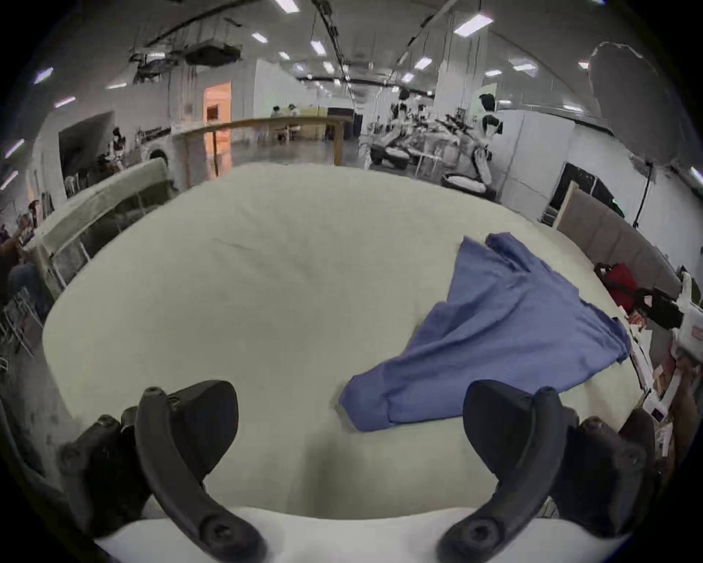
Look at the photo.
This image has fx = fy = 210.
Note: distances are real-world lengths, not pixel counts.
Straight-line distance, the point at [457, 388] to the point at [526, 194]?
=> Approximately 134.7 inches.
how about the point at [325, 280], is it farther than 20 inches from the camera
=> No.
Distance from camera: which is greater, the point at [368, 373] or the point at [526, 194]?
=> The point at [526, 194].
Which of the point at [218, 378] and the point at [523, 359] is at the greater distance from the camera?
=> The point at [523, 359].
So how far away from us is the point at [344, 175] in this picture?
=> Approximately 31.5 inches.
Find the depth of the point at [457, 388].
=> Approximately 7.3 inches.
